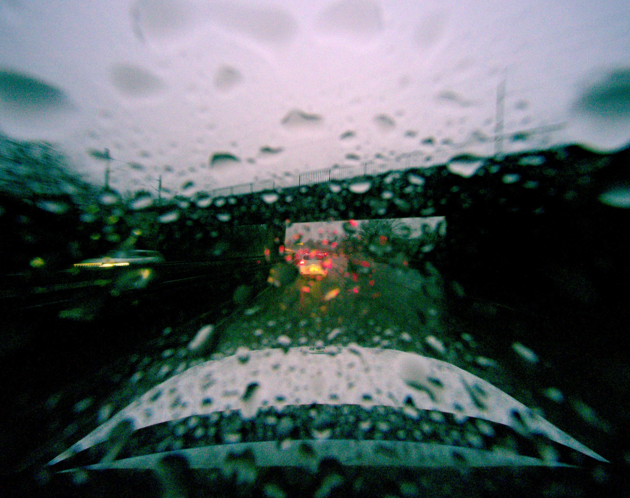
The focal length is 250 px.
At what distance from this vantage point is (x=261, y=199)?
2218 cm

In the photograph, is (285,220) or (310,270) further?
(285,220)

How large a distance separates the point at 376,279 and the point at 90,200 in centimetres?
2796

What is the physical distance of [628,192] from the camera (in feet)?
31.0

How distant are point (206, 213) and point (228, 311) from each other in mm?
23382

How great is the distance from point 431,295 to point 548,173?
8.95 metres

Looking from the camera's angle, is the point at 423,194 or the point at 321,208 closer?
the point at 423,194

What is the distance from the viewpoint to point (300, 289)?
535 inches

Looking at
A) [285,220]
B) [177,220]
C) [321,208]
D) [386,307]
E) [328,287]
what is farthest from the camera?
[177,220]

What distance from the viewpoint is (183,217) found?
29.6 metres

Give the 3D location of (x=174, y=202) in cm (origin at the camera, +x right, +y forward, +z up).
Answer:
(-1563, 2825, 516)

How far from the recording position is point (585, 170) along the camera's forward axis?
33.8 feet

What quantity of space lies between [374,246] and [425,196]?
5.63m

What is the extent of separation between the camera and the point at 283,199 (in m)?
21.1

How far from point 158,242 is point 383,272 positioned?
27632 millimetres

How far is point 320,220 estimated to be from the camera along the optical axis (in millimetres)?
27043

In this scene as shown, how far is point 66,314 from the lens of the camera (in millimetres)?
3614

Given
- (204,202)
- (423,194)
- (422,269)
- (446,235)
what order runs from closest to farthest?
(423,194)
(446,235)
(422,269)
(204,202)

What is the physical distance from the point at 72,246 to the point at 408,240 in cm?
3819

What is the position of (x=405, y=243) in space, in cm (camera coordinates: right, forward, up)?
(1358, 3750, 81)

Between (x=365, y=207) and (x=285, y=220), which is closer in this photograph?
(x=365, y=207)

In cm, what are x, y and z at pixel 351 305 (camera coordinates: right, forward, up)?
(106, 715, -158)

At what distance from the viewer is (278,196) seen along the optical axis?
2088cm
